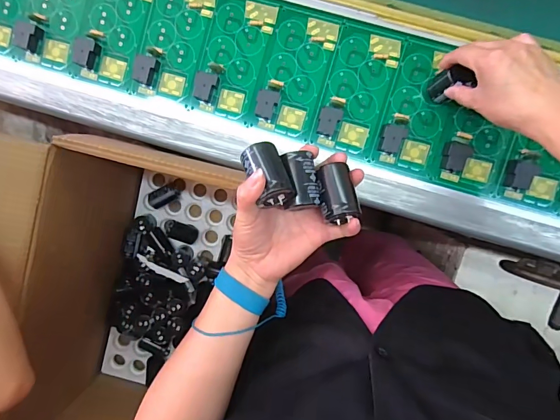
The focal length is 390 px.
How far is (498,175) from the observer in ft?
1.670

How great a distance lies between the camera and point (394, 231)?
1.162m

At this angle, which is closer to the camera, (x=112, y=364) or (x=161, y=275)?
(x=161, y=275)

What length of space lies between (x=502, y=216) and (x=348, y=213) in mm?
243

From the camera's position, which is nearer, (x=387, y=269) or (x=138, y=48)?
(x=138, y=48)

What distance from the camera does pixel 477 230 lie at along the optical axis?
0.507 m

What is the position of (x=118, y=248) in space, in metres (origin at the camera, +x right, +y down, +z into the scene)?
(-0.300, 0.071, 0.696)

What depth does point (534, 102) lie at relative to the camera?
0.355 meters

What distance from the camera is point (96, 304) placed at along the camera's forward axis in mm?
661

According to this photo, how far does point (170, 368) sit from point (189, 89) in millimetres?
329

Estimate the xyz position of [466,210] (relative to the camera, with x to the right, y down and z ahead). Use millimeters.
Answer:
(225, 0, 500)

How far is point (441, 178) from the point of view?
1.673 feet

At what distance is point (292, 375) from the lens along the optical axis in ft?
1.129

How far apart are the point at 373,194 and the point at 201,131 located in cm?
22.8

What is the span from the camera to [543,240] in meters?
0.501

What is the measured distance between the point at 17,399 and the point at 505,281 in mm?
768

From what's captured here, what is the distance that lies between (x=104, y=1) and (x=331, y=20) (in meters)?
0.287

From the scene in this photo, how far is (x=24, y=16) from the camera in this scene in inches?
18.13

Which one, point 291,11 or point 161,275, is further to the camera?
point 161,275

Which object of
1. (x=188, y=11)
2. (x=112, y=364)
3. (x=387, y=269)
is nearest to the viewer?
(x=188, y=11)

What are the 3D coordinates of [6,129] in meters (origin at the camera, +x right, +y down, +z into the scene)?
(-0.486, -0.144, 0.648)

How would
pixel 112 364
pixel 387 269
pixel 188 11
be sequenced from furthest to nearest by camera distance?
1. pixel 112 364
2. pixel 387 269
3. pixel 188 11

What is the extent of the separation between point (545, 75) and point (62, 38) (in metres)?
0.539
